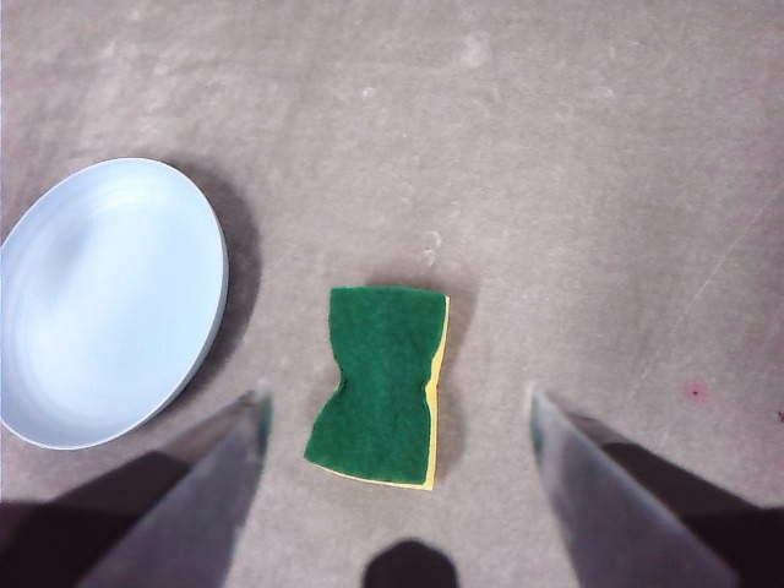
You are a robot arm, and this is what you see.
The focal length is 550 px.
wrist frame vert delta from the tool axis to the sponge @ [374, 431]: Down by 0.093 metres
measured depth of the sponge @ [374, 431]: 0.277 metres
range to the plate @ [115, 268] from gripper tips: 0.326 metres
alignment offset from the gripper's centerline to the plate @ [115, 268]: Left by 0.199 metres; down by 0.053 metres
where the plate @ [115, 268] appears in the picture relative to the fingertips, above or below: Above
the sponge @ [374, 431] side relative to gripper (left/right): Left
